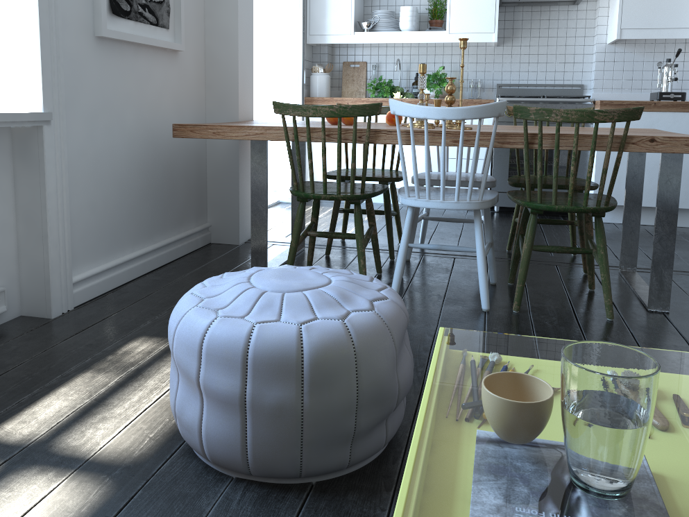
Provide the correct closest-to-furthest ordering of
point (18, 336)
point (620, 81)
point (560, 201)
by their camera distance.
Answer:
point (18, 336) < point (560, 201) < point (620, 81)

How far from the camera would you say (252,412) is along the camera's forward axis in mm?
1296

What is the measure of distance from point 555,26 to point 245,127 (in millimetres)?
3433

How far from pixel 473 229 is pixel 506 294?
4.79ft

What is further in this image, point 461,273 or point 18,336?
point 461,273

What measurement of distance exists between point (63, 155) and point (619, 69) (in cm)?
423

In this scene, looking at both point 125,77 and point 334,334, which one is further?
point 125,77

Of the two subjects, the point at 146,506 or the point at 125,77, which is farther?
the point at 125,77

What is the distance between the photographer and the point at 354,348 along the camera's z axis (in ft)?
4.31

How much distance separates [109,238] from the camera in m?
2.65

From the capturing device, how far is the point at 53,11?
2117 mm

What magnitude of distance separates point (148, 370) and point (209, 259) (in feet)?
4.49

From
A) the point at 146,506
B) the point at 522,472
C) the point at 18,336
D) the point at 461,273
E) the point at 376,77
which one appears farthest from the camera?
the point at 522,472

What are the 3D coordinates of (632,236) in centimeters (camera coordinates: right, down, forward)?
(143, -11, 305)

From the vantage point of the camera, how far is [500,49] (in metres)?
5.03

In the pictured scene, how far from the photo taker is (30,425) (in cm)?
159

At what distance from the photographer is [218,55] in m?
3.31

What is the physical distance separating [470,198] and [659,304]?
894 mm

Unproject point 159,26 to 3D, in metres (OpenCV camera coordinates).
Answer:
(-0.90, -1.12, 2.84)

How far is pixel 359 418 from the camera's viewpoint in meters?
1.34

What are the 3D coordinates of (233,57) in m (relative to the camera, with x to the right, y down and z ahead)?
(-0.62, -1.11, 3.30)

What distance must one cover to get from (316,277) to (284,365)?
33 centimetres

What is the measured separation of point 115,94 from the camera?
2576 millimetres
